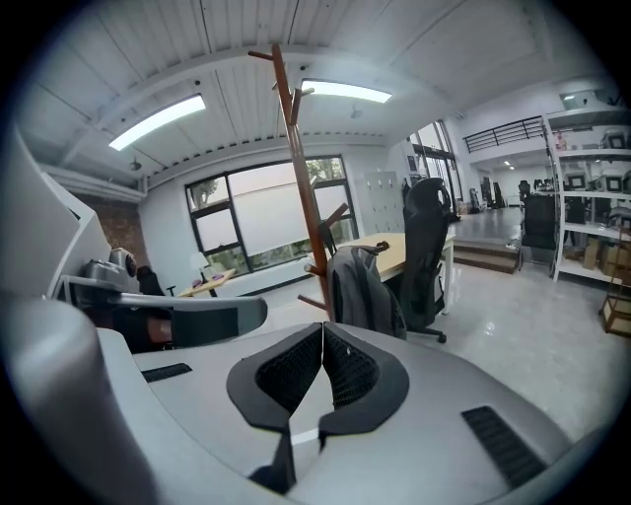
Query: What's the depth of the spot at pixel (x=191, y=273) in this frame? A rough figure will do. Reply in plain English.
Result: The spot at pixel (x=191, y=273) sits 94 in from the camera.
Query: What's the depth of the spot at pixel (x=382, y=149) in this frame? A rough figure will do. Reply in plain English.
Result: The spot at pixel (x=382, y=149) sits 124 in from the camera.
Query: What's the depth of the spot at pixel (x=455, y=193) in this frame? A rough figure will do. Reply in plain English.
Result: The spot at pixel (x=455, y=193) sits 155 in from the camera.
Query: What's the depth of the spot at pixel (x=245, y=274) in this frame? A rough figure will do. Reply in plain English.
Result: The spot at pixel (x=245, y=274) sits 114 in from the camera.
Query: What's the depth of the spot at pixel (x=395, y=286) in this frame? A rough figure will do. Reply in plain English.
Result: The spot at pixel (x=395, y=286) sits 30 in from the camera.
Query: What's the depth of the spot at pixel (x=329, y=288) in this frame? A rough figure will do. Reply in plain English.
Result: The spot at pixel (x=329, y=288) sits 11 in from the camera.
